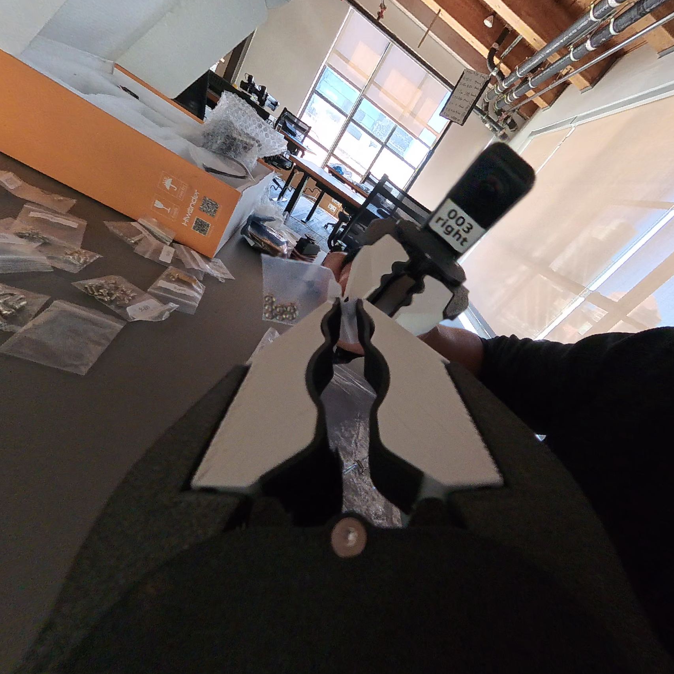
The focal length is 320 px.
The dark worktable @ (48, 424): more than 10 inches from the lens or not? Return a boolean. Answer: False
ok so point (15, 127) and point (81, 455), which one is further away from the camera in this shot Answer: Point (15, 127)
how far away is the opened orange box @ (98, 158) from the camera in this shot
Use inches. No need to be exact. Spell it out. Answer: Thirteen inches
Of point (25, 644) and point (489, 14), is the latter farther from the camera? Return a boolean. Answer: True
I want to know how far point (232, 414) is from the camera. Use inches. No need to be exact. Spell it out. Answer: Three inches
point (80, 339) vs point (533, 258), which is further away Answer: Point (533, 258)
